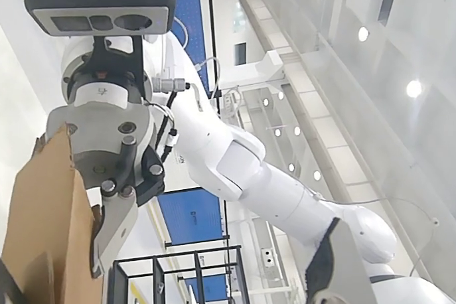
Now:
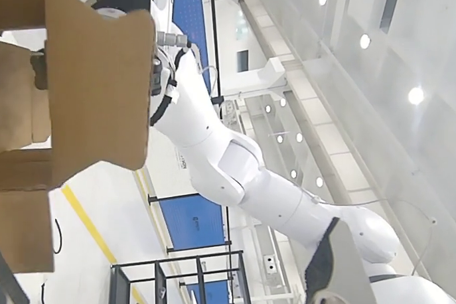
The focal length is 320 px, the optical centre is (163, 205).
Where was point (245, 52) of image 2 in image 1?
[243, 45]
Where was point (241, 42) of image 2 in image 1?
[239, 35]
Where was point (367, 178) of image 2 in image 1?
[365, 172]
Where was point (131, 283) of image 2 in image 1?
[129, 279]
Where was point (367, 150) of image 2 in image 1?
[365, 143]
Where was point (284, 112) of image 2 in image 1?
[282, 105]
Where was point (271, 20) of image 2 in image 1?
[269, 12]
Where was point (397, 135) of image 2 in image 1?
[395, 129]
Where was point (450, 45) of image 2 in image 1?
[448, 38]
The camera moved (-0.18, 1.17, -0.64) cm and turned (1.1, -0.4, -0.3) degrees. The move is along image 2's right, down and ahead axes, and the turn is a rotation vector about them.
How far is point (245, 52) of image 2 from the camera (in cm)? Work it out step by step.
Same point in image 1: (243, 45)
Lens distortion: small
Without the rotation = (243, 45) rotated by (-1.1, 0.4, 0.3) degrees = (245, 53)
Parallax in y = 53 − 52 = 1 px, too small to triangulate
Estimated depth ≈ 647.8 cm
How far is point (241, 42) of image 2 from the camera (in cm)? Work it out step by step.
Same point in image 1: (239, 35)
Lens distortion: small
Without the rotation = (239, 35) rotated by (-1.1, 0.4, 0.3) degrees = (241, 43)
Parallax in y = 43 − 42 = 1 px, too small to triangulate
Estimated depth ≈ 642.6 cm
